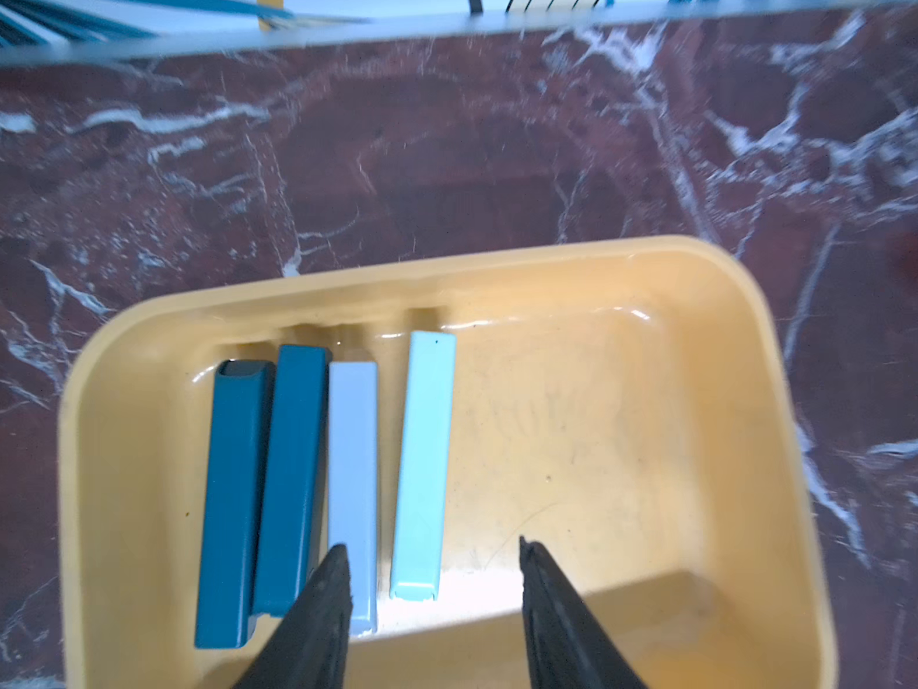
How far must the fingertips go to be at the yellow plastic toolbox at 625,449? Something like 213 mm.
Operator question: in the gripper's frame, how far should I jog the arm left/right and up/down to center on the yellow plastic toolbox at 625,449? Move the gripper 128 mm to the right and 95 mm down.
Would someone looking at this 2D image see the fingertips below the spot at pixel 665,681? No.
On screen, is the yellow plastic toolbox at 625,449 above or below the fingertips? The yellow plastic toolbox at 625,449 appears above the fingertips in the picture.
